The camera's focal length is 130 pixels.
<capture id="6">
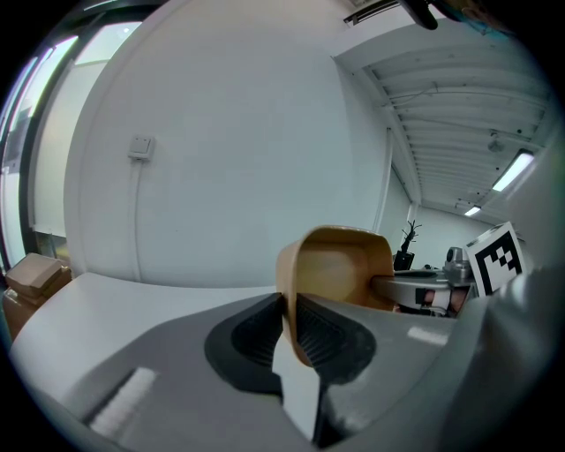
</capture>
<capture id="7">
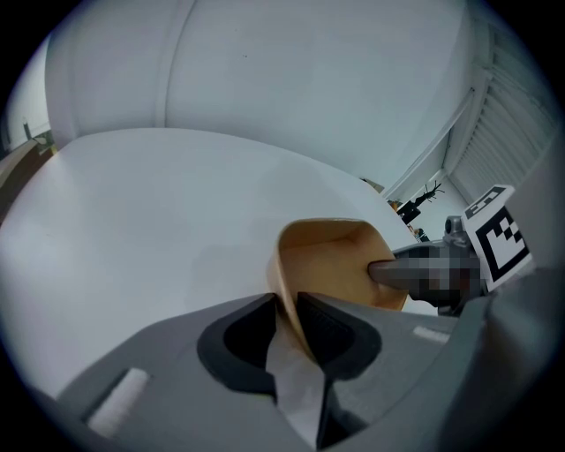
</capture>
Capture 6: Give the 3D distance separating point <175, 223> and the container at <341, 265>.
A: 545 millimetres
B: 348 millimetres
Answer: A
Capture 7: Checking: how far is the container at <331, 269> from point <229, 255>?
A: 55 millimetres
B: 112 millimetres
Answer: B
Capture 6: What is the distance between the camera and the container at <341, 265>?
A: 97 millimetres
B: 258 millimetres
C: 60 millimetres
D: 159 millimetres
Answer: D
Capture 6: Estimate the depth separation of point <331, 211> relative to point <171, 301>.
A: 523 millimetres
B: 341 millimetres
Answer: A
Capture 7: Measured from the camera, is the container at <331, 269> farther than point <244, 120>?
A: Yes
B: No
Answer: B
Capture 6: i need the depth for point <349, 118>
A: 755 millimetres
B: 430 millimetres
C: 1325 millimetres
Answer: A
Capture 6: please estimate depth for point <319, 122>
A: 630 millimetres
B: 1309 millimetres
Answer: A
